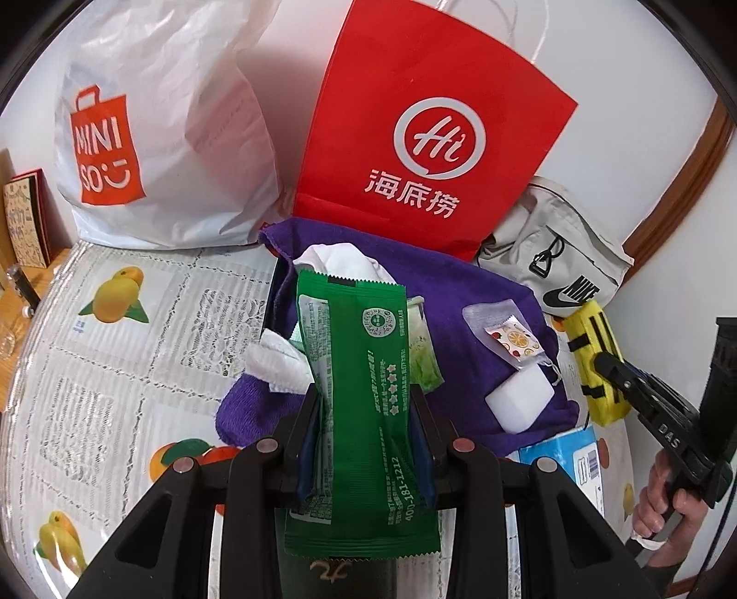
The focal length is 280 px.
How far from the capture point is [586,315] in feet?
0.61

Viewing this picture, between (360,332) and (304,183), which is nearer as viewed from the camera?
(360,332)

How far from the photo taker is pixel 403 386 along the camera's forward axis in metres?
0.11

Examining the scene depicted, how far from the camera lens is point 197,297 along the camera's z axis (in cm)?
22.0

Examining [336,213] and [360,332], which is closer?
[360,332]

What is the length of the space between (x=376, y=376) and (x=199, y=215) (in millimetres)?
204

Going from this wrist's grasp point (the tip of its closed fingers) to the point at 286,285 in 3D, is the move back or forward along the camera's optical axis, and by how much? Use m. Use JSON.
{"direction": "forward", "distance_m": 0.087}

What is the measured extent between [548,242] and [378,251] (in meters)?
0.24

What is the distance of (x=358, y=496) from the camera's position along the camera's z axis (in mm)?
86

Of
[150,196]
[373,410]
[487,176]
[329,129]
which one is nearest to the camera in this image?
[373,410]

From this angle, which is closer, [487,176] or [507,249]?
[487,176]

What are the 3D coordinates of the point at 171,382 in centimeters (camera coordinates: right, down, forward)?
(-14.7, 4.8, 17.6)

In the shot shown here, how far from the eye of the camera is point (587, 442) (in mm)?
205

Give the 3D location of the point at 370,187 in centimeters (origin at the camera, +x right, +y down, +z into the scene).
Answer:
(0.6, -12.9, 25.6)

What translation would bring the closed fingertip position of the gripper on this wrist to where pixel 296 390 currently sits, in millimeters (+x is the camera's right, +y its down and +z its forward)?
(-45, 12, 50)

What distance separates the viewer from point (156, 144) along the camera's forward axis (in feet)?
0.39

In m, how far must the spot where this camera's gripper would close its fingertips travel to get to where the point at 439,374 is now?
0.12

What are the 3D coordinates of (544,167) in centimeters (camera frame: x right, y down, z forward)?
(28.7, -24.2, 33.6)

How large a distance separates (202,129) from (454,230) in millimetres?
265

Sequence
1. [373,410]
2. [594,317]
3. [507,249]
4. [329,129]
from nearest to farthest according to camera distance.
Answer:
[373,410] → [594,317] → [329,129] → [507,249]

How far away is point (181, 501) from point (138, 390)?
0.553ft

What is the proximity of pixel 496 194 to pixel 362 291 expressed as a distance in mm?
221

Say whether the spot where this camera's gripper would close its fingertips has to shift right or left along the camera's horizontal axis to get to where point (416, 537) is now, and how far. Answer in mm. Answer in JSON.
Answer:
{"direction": "right", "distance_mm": 19}

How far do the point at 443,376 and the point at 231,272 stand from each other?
226mm

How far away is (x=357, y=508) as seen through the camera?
0.274 ft

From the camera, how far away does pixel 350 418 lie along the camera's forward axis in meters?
0.10

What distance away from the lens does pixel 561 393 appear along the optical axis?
0.883 feet
